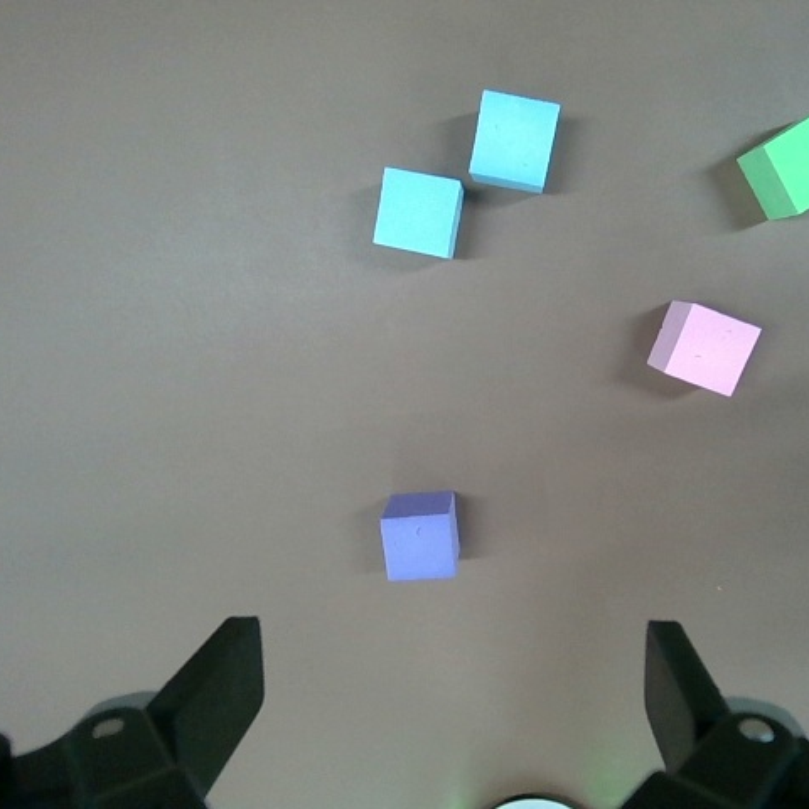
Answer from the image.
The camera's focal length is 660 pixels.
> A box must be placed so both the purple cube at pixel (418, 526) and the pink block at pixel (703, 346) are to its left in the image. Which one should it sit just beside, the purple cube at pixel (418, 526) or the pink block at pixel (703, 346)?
The pink block.
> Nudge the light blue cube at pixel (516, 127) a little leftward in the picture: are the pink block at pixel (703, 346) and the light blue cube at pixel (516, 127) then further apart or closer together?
Further apart.
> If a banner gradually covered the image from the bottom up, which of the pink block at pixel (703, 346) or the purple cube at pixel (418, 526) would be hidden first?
The purple cube.
